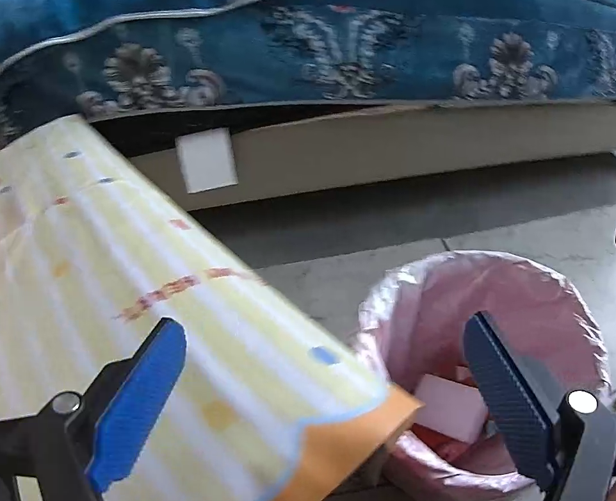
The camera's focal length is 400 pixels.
**Question:** How far is the surface at x=13, y=399 from where the picture was taken (inches)?
**Answer:** About 5.9 inches

**Question:** Checking: how far is the surface at x=45, y=76 from the surface at x=168, y=428 (inches)?
**Answer:** About 19.7 inches

**Question:** Checking: how far is the surface at x=265, y=247 from my camera right now (inches)?
**Answer:** About 29.7 inches

**Question:** What's the 3D distance the surface at x=504, y=402 to the surface at x=71, y=333 (inches)?
**Answer:** About 7.8 inches

